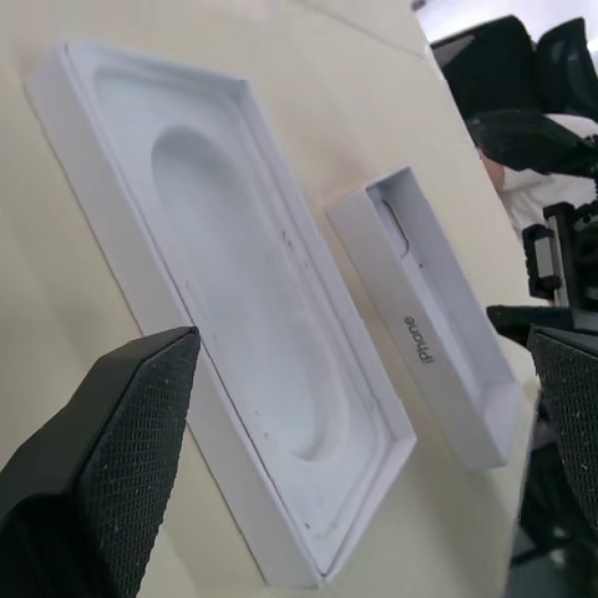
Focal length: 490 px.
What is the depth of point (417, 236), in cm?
36.1
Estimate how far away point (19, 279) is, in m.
0.130
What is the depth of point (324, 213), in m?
0.281
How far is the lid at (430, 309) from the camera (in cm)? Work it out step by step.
Real size ≈ 19.4 cm
Endpoints: (366, 187), (508, 456)
Apparent size = √((508 - 366)² + (456 - 187)²) = 304 px
Depth = focal length · real size / apparent size = 490 · 19.4 / 304 = 31.3 cm
